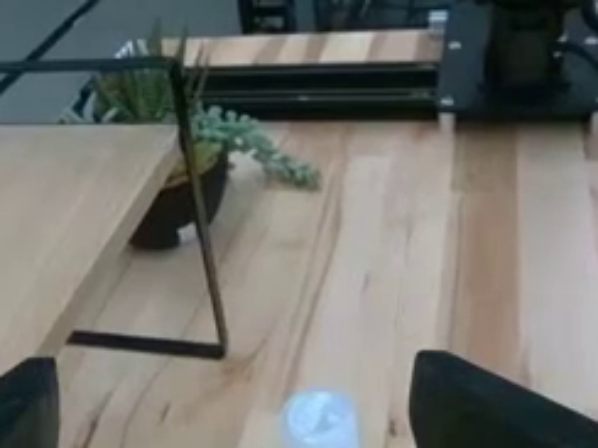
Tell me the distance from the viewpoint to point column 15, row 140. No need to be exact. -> Somewhere near 38 cm.
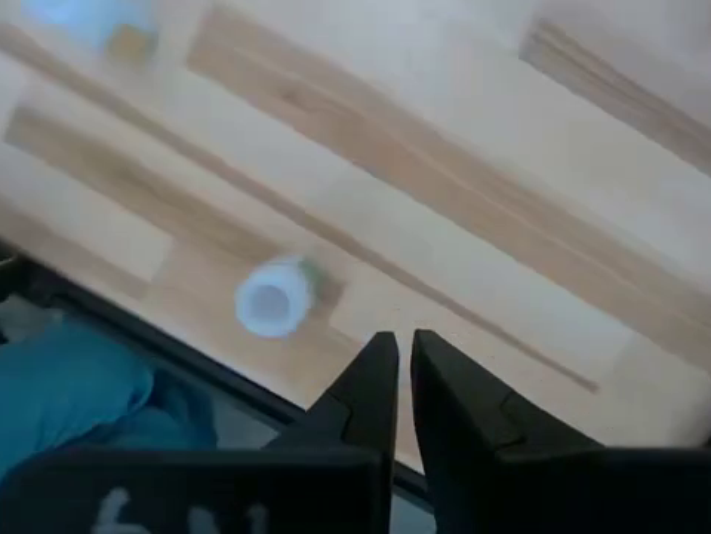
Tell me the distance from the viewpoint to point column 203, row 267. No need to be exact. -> Somewhere near 28 cm.
